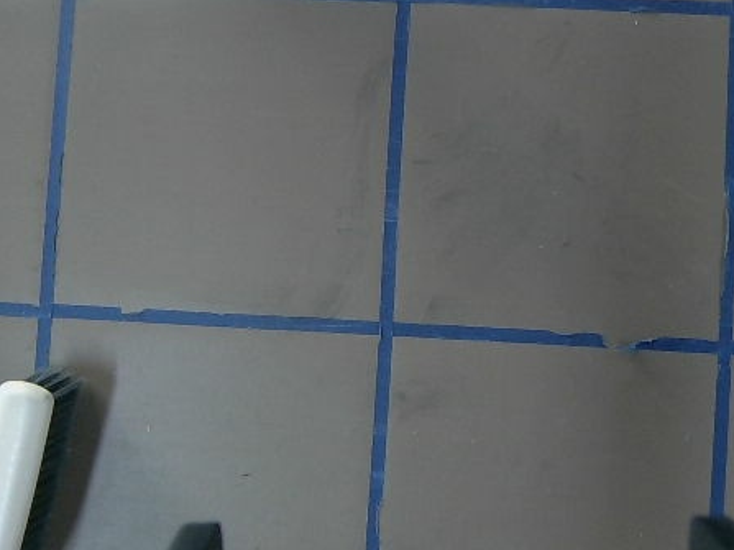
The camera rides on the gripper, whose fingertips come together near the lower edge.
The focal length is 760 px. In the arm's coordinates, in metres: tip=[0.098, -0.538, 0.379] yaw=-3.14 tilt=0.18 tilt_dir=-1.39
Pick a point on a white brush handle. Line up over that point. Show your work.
White brush handle: at (18, 426)
Going straight down, the gripper lands at: (432, 386)
Gap right in the image ≈ -0.264 m
Gap up in the image ≈ -0.018 m
Image right, in the arm's axes = (cos(yaw), sin(yaw)) = (cos(-3.14), sin(-3.14)) = (-1.000, -0.002)
Image up, in the arm's axes = (-sin(yaw), cos(yaw)) = (0.002, -1.000)
Move = gap right · image right + gap up · image up = -0.264 · (-1.000, -0.002) + (-0.018) · (0.002, -1.000) = (0.264, 0.019) m
Target = tip + move = (0.098, -0.538) + (0.264, 0.019) = (0.362, -0.519) m
Length of the move = √(0.264² + 0.019²) = 0.265 m
Lined up to begin with (within 0.02 m)? 0.265 ≥ 0.02, so no
